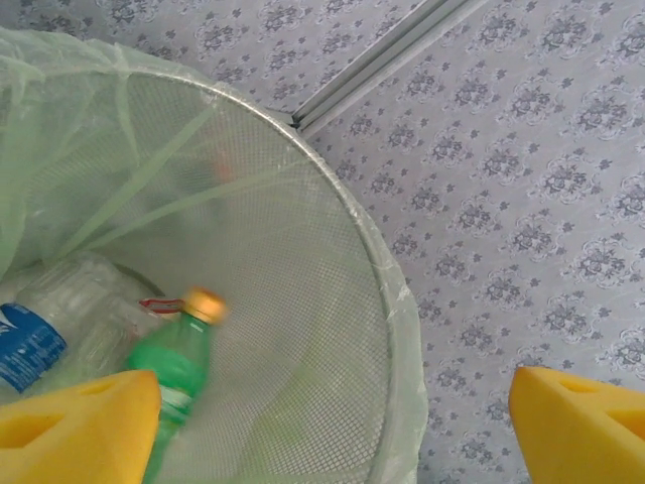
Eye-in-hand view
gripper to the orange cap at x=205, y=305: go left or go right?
left
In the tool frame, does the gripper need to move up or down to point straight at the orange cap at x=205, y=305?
down
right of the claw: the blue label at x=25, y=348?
no
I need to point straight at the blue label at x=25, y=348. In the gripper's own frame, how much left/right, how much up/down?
left: 9.4in; down: 5.2in
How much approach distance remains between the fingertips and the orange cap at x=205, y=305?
roughly 10.1in
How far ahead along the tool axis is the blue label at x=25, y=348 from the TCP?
roughly 6.6in
